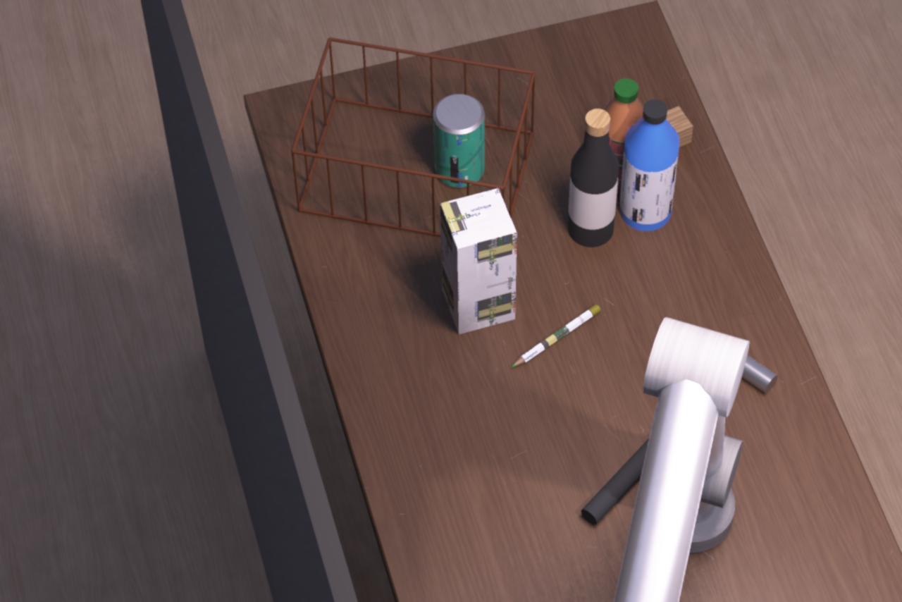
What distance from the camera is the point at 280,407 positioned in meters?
2.228

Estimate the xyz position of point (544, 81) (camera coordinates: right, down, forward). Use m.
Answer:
(0.127, -0.299, 3.190)

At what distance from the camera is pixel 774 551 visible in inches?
109.72

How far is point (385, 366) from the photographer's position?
293.8cm

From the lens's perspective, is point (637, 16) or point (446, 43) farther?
point (446, 43)

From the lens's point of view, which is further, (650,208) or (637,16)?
(637,16)

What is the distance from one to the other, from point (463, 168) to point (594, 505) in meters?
0.513

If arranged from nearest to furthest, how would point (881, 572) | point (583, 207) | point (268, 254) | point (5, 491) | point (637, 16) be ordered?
point (881, 572)
point (583, 207)
point (637, 16)
point (5, 491)
point (268, 254)

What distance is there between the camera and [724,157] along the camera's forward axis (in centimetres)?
311.4

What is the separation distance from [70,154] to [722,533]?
5.121 ft

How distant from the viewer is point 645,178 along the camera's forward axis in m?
2.956

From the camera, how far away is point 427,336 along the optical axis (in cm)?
296.2

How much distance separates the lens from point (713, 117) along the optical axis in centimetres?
392.0

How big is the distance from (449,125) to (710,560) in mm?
653

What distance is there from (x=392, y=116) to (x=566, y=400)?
0.501m

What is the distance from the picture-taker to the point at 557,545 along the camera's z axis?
110.05 inches

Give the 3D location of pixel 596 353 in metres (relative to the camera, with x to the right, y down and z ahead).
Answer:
(0.183, 0.066, 2.945)
